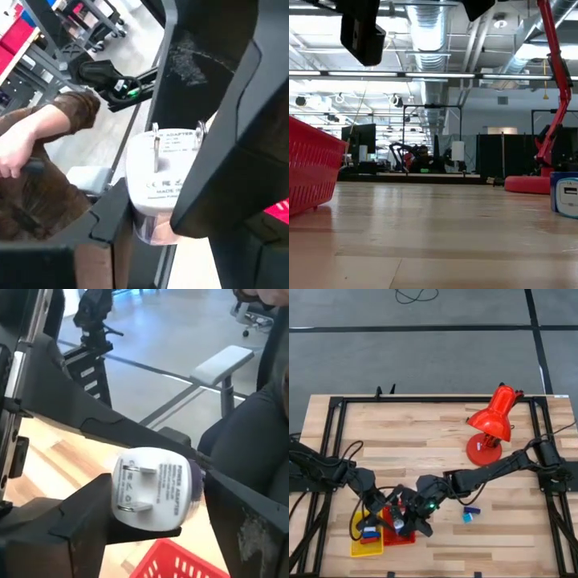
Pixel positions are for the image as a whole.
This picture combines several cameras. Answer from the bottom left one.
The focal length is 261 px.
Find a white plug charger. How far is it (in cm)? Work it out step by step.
Position in the image: (155, 489)
Edges: (155, 531), (158, 448)
Size in pixels = √((158 − 155)² + (531 − 448)²) = 83 px
Actual size ≈ 2.9 cm
Distance from the camera = focal length × actual size / size in pixels = 261 × 2.9 / 83 = 9.1 cm
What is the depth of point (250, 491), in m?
0.085
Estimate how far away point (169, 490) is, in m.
0.089
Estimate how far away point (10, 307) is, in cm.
11.1
